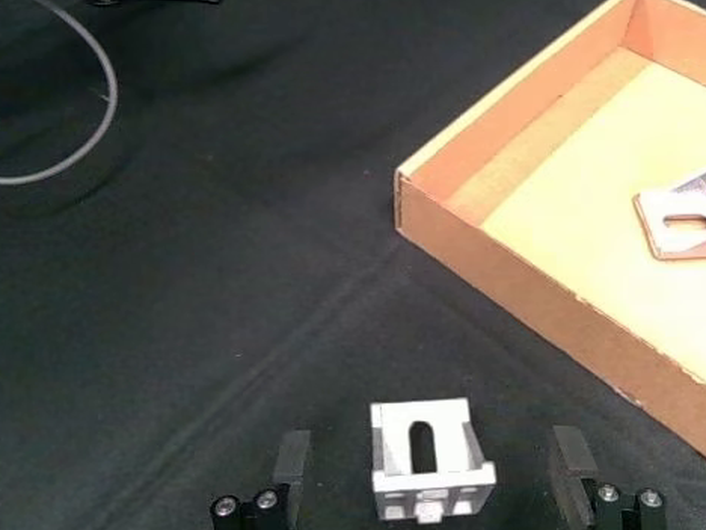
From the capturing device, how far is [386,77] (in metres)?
0.33

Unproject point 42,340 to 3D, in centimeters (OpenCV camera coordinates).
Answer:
(-12.4, 3.0, 24.6)

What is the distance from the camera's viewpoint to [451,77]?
13.06 inches

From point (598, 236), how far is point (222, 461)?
0.18m

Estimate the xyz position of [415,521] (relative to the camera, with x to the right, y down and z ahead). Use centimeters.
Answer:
(2.1, 8.6, 20.4)

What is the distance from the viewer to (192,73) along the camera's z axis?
33.7 cm

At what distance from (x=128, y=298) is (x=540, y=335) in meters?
0.17

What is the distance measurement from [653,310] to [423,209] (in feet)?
0.34

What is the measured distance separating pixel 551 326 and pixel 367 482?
3.55 inches

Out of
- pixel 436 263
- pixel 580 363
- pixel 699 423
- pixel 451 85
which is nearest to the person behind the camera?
pixel 699 423

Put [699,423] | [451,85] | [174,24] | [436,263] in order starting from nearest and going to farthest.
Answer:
[699,423] < [436,263] < [451,85] < [174,24]

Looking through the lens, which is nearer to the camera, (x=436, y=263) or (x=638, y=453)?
(x=638, y=453)

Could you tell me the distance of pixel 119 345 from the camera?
24.4cm

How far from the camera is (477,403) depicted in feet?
0.74

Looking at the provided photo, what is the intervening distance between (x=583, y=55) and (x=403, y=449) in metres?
0.23

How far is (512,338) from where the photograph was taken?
240mm

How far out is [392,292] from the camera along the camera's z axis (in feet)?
0.83

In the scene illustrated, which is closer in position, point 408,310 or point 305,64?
point 408,310

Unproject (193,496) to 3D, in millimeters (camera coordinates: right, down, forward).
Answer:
(-54, 79, 212)

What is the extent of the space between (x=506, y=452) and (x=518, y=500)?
17mm

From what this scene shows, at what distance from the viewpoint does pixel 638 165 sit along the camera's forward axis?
11.29 inches

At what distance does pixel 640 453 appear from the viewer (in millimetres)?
213

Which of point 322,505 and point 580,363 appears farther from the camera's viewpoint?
point 580,363
